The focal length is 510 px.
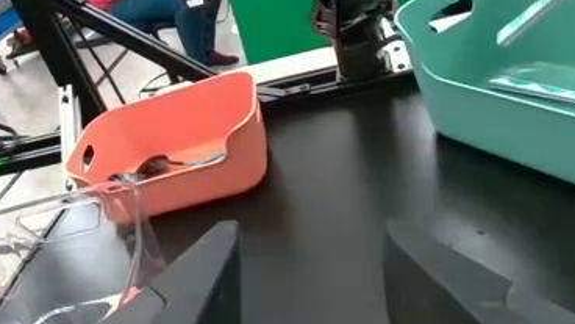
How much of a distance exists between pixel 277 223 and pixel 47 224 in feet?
0.953

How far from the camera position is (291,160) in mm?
553

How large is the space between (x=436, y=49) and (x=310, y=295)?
0.901 feet

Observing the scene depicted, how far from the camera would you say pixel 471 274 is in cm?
7.9

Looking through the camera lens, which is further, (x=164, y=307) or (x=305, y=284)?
(x=305, y=284)

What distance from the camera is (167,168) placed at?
0.586m

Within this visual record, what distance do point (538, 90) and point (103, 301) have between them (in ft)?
1.501

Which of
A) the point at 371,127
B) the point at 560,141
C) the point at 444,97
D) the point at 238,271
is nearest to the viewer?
the point at 238,271

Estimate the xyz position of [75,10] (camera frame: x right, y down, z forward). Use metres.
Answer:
(-0.250, -0.179, 0.583)

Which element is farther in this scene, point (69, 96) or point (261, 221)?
point (69, 96)

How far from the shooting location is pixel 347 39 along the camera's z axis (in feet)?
1.942

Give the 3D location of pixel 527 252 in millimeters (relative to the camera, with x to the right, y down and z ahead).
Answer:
(166, 63, 357)

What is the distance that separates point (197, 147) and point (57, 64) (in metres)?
0.212

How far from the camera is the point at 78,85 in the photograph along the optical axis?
2.106 feet

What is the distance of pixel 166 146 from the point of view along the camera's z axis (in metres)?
0.613

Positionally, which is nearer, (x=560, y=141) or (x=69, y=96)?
(x=560, y=141)

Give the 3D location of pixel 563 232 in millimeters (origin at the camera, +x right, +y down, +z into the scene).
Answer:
(193, 50, 363)

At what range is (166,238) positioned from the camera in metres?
0.493

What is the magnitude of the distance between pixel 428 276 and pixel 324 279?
0.316 meters

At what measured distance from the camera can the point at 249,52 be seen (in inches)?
70.25

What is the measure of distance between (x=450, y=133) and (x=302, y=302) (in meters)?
0.210

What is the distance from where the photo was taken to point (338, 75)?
627 millimetres

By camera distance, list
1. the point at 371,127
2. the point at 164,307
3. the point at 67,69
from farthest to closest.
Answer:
the point at 67,69 > the point at 371,127 > the point at 164,307
